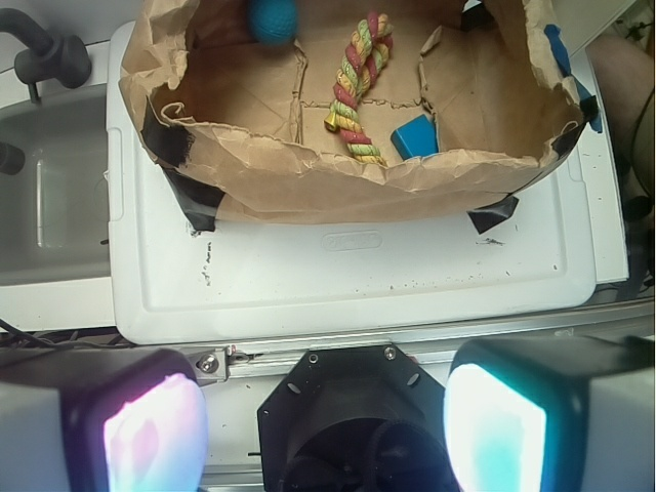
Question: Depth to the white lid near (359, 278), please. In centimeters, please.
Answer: It's 27 centimeters away.

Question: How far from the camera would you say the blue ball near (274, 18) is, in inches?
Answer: Estimated at 10 inches.

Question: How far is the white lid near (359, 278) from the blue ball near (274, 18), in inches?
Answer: They're about 8 inches apart.

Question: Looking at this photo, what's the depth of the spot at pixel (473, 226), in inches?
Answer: I'd say 11 inches.

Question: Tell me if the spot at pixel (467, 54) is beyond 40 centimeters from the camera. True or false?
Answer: false

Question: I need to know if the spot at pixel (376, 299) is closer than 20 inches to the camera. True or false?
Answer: true

